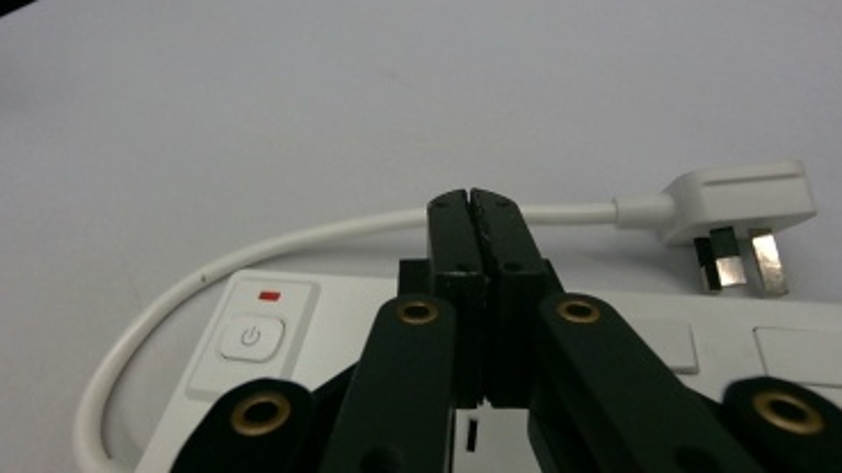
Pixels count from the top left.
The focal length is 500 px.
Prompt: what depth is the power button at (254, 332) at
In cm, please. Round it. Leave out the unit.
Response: 14

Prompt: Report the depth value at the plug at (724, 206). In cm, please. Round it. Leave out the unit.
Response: 14

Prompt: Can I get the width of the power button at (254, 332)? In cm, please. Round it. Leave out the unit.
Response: 1

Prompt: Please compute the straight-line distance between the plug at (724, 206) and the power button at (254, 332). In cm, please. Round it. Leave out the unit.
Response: 14

